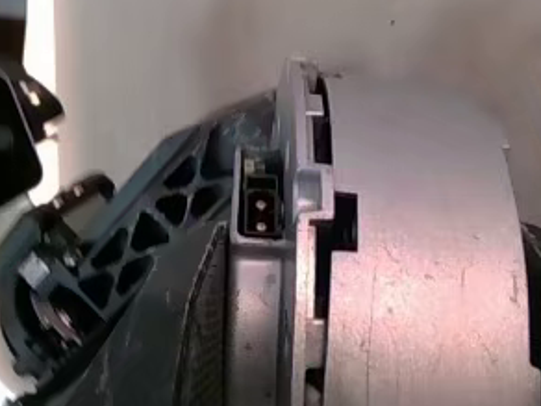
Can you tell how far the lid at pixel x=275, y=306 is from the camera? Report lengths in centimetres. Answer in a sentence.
Judging by eye, the lid at pixel x=275, y=306 is 8.8 cm from the camera.
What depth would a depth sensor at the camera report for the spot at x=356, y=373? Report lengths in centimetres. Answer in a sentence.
The distance from the camera to the spot at x=356, y=373 is 7.6 cm.
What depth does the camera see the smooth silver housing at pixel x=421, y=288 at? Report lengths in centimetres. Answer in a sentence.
The scene depth at the smooth silver housing at pixel x=421, y=288 is 7.9 cm.
